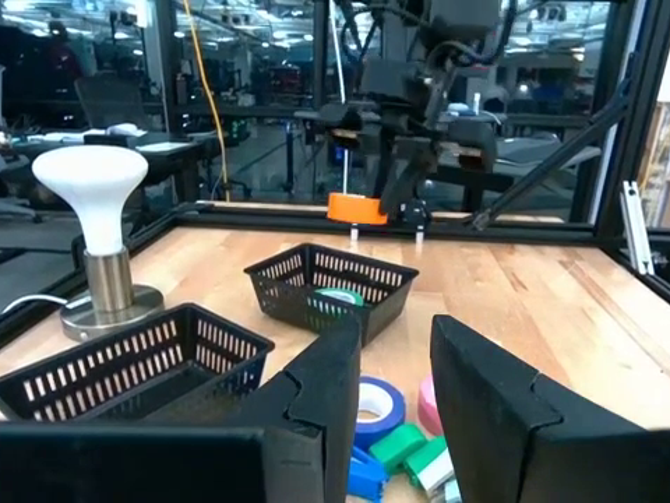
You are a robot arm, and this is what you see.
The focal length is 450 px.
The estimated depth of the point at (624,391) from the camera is 38.2 centimeters.
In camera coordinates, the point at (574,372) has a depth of 40.8 centimeters.
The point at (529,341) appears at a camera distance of 45.8 centimeters.
